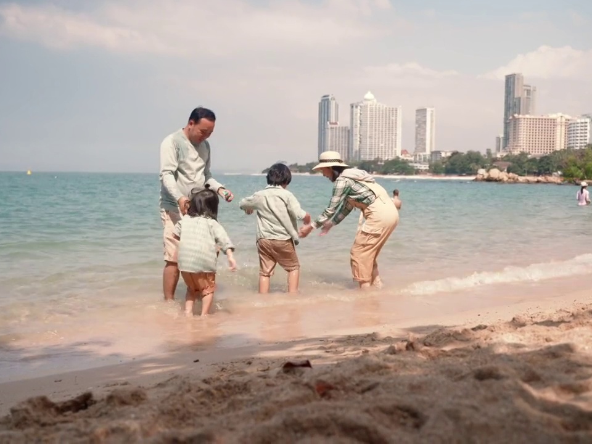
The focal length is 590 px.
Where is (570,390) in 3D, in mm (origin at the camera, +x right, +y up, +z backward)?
(1183, -726, -2512)

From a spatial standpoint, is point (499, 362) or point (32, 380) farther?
point (32, 380)

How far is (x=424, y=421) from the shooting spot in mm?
2205

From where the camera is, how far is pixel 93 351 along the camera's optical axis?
481cm

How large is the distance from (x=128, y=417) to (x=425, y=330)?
2919mm

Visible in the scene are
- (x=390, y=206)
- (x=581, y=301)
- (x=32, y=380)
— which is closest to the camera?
(x=32, y=380)

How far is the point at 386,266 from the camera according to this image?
370 inches

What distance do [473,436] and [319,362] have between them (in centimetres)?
160

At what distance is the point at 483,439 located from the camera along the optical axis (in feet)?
6.65

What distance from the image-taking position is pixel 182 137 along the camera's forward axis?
604cm

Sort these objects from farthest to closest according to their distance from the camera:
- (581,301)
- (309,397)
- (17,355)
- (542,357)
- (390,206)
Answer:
(390,206)
(581,301)
(17,355)
(542,357)
(309,397)

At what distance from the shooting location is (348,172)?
691 cm

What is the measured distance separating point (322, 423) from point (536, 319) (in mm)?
2925

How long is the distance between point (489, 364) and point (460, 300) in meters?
3.92

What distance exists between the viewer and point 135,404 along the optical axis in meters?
2.72

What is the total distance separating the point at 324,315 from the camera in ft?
19.5

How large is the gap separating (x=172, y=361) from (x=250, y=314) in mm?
1905

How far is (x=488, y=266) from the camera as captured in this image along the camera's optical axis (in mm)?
9464

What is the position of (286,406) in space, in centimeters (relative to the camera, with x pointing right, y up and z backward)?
(-4, -77, -247)

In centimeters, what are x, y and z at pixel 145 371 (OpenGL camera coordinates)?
(-101, -100, -395)

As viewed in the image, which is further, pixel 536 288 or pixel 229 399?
pixel 536 288

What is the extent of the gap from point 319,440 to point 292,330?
321cm
